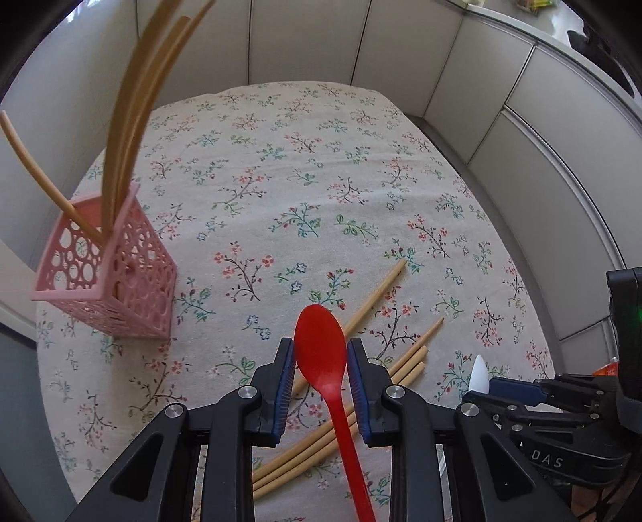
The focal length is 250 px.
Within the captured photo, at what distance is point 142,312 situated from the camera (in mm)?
131

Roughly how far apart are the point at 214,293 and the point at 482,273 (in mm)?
288

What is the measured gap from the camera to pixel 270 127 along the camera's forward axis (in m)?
0.32

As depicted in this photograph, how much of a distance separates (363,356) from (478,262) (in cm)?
23.6

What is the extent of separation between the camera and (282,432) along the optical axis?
70mm

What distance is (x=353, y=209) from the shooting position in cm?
25.6

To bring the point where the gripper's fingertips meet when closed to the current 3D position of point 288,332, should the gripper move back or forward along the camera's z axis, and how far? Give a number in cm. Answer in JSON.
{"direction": "forward", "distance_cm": 6.1}

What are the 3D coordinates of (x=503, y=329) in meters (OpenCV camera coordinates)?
(0.205, 0.053, 0.222)

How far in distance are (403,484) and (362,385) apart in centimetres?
4.4

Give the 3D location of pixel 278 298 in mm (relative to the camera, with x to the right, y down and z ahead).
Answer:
(-36, 13, 202)

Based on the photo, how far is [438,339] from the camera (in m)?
0.21

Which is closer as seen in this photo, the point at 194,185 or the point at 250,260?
the point at 250,260

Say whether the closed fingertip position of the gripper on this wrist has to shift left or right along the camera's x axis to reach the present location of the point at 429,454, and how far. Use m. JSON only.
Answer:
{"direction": "right", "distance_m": 0.028}

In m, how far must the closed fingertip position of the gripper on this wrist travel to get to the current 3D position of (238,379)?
0.08

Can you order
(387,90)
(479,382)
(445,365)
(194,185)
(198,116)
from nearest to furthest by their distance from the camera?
(479,382), (445,365), (194,185), (198,116), (387,90)

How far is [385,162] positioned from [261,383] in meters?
0.33

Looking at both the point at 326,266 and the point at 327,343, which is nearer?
the point at 327,343

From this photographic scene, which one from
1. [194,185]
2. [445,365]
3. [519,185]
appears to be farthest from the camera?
[519,185]

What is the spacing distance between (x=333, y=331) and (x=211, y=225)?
17.5 centimetres

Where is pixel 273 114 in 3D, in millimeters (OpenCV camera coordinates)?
(-82, -279, 337)

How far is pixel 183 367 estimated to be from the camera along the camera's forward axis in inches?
6.47

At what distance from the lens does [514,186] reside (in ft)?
1.98

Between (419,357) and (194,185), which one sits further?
(194,185)

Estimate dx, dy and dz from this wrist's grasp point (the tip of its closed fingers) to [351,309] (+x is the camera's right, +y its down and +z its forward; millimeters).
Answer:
(25, -11, 77)

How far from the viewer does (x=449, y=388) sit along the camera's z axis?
0.19 meters

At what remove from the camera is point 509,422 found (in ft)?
0.32

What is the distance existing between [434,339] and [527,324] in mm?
156
